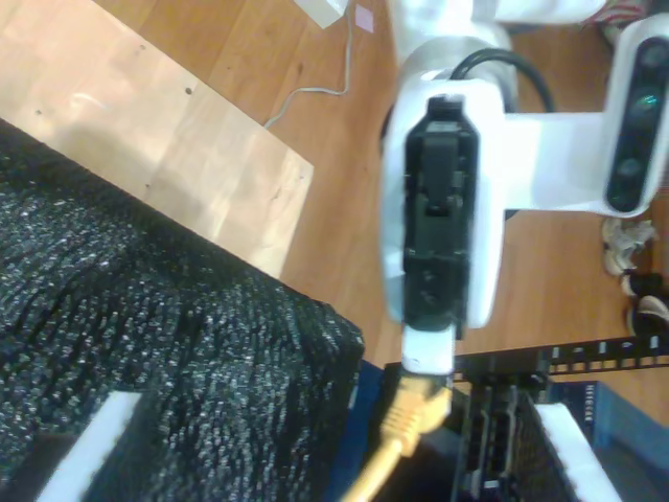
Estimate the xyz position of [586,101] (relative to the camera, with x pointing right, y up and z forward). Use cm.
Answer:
(113.0, 67.7, 295.9)

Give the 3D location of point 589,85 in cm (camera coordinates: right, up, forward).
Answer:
(115.7, 76.7, 300.7)

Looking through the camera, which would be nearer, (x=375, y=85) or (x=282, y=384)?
(x=282, y=384)

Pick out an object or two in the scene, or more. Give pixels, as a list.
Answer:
- grey cord (315, 89)
- cable (408, 419)

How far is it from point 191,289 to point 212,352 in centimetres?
5.7

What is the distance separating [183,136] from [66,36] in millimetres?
141

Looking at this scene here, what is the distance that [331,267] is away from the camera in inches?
72.01

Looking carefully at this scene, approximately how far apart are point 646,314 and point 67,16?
9.691 feet

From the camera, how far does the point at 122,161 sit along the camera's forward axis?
620mm

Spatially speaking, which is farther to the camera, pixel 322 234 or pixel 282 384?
pixel 322 234

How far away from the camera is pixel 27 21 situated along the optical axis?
0.580 meters

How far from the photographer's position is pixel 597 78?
121.36 inches

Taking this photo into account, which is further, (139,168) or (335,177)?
(335,177)

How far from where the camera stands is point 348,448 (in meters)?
0.655

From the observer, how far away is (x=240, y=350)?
554 mm

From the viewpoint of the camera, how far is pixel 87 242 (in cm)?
48.2

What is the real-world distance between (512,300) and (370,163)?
80.1 cm

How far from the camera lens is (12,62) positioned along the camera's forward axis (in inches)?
22.31
